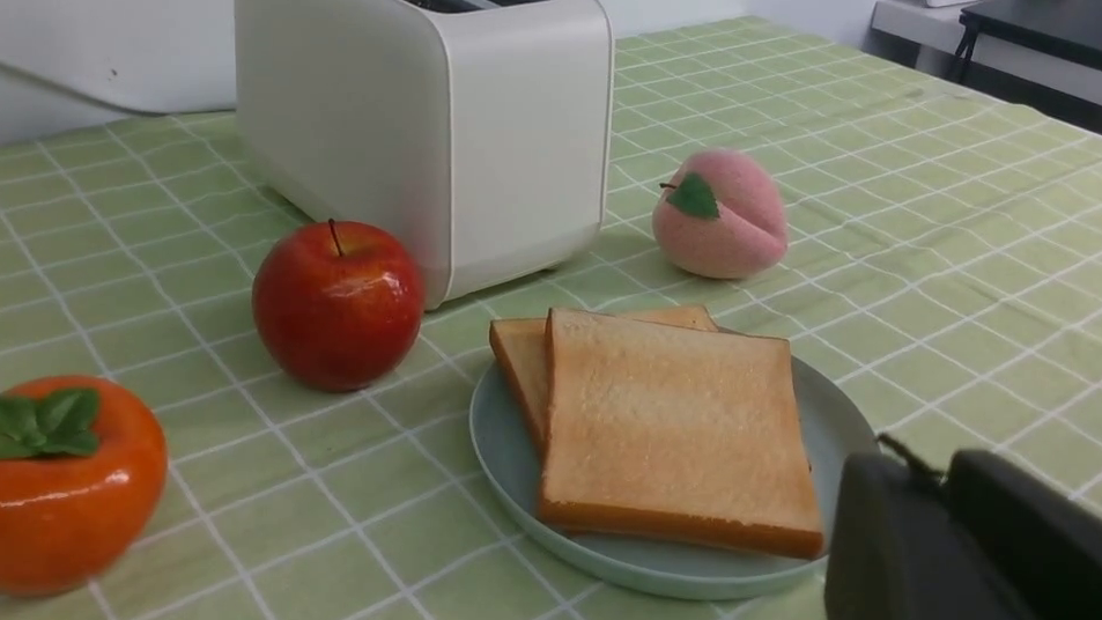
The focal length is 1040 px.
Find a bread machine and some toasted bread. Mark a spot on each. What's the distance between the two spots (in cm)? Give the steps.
Bread machine: pixel (423, 51), depth ≈ 48.9 cm
Toasted bread: pixel (675, 456), depth ≈ 42.4 cm
Gap across the image ≈ 20.8 cm
Depth gap = 48.9 − 42.4 = 6.5 cm
Straight-line distance = √(gap across the image² + depth gap²) = √(20.8² + 6.5²) = 21.8 cm
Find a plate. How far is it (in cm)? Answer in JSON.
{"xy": [670, 569], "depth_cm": 40.7}
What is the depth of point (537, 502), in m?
0.407
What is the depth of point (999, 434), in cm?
51.5
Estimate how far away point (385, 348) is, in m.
0.487
